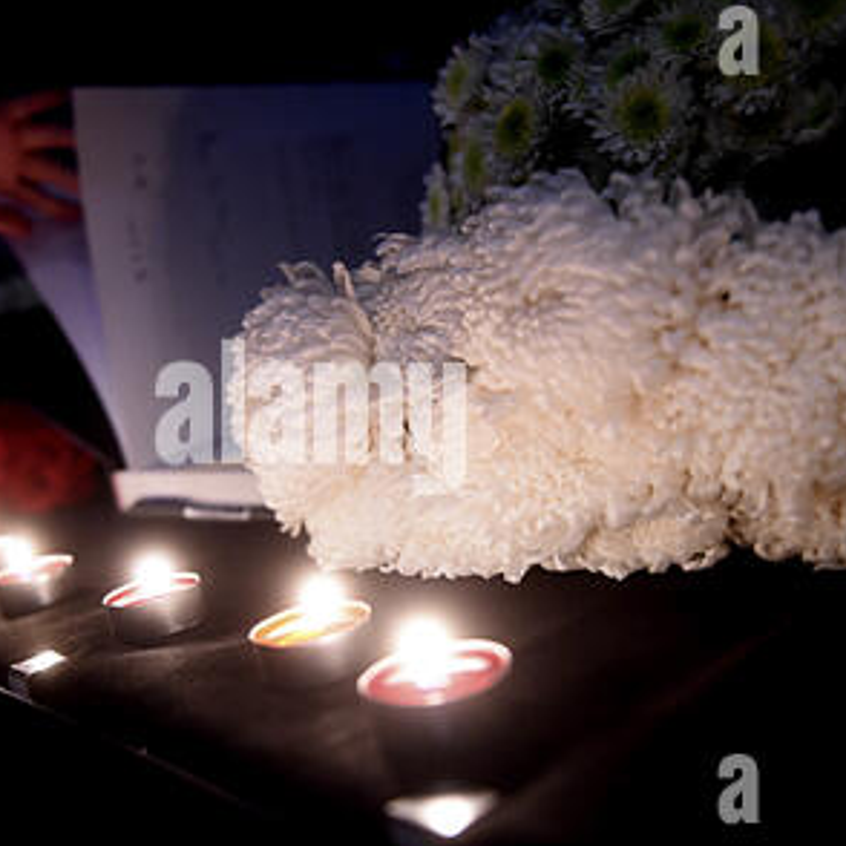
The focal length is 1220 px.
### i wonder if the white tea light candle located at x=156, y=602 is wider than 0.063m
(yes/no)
No.

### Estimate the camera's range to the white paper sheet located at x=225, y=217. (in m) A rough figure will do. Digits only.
0.61

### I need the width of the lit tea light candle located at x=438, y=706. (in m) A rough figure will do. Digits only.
0.04

